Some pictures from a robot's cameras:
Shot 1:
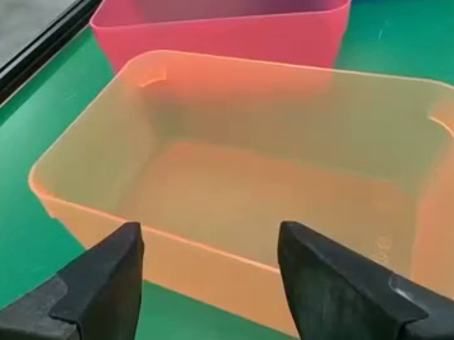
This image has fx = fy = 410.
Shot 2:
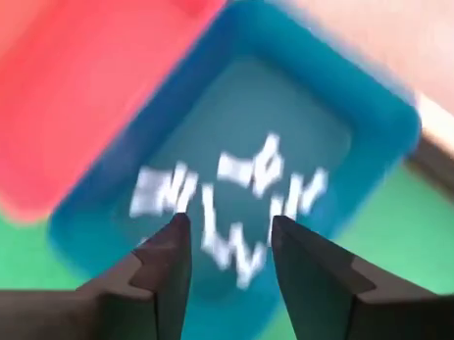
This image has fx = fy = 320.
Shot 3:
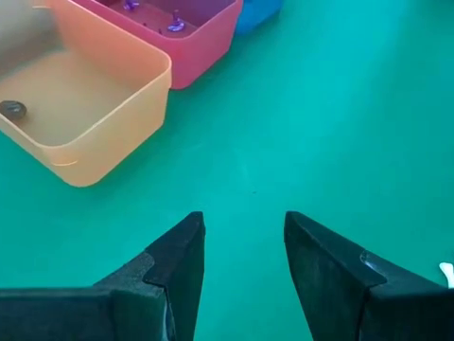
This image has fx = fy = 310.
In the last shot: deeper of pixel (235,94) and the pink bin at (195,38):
pixel (235,94)
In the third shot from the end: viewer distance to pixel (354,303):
7.4 cm
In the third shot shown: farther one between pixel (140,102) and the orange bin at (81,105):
the orange bin at (81,105)
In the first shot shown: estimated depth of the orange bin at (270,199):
27.8 cm
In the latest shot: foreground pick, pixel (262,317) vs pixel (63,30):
pixel (262,317)
